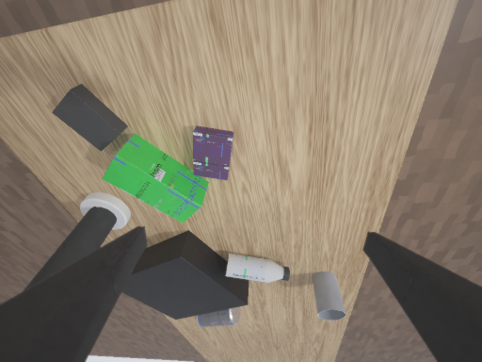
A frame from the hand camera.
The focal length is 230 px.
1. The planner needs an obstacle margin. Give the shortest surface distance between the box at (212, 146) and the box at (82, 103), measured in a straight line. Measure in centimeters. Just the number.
10.1
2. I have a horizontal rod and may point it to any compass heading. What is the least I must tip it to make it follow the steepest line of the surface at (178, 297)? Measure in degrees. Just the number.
0
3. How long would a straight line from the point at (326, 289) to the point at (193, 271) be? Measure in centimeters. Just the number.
30.0
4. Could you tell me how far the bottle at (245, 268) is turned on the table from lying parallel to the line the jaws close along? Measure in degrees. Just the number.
6
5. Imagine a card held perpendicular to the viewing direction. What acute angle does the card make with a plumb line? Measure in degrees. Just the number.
50
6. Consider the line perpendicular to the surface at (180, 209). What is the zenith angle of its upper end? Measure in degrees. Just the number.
0
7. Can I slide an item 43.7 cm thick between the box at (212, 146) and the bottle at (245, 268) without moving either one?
Nope
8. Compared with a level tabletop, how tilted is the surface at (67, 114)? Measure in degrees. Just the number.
0
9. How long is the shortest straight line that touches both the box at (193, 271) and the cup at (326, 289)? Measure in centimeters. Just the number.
16.0
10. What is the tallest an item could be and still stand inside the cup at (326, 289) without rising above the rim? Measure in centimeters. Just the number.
7.8
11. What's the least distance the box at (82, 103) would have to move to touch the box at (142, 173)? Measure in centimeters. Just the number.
1.3
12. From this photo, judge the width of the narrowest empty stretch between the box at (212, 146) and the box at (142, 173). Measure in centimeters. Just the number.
0.9
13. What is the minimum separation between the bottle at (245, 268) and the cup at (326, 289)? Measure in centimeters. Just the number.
7.6
